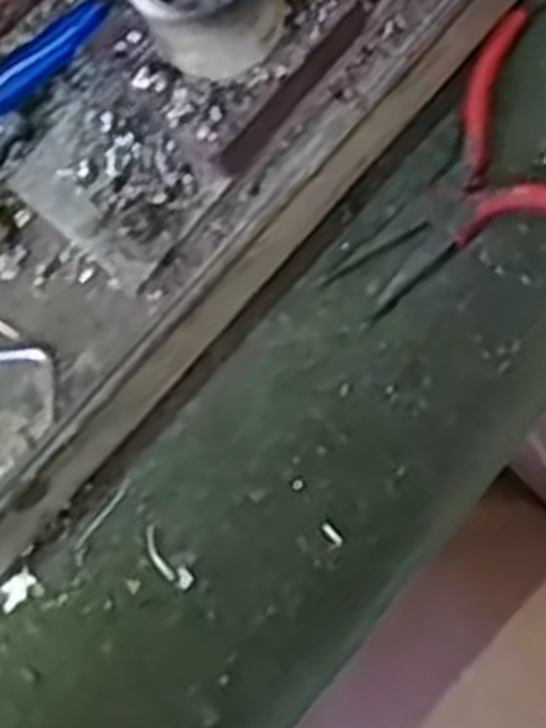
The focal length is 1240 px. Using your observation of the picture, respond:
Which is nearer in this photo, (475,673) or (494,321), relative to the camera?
(494,321)

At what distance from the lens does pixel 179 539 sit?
377 mm

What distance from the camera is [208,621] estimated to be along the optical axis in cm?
37.2

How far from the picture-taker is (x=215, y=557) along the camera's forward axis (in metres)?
0.374

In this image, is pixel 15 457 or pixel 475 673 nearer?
pixel 15 457

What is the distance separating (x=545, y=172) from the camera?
0.377 metres

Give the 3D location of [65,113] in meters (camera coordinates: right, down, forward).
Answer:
(-0.058, -0.070, 0.344)

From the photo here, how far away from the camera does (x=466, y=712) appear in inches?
20.26

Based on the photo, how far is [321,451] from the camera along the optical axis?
1.228 ft

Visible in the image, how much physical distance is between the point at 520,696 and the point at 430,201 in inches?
9.13

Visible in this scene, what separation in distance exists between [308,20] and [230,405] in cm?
12.4

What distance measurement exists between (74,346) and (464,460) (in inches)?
4.68

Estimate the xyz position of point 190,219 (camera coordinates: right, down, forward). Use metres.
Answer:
(-0.022, -0.039, 0.329)

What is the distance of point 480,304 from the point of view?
0.374 meters

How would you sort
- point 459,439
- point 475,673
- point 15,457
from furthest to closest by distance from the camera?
point 475,673
point 459,439
point 15,457

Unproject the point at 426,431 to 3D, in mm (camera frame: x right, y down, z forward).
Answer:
(46, 20, 371)

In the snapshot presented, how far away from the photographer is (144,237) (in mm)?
326

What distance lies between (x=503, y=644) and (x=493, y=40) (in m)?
0.263

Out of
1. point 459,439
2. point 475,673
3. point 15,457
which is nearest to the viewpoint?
point 15,457

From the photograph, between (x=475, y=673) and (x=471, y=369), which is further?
(x=475, y=673)

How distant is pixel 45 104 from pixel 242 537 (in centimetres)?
13.8

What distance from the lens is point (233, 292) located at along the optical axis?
13.62 inches

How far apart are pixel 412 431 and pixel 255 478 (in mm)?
48
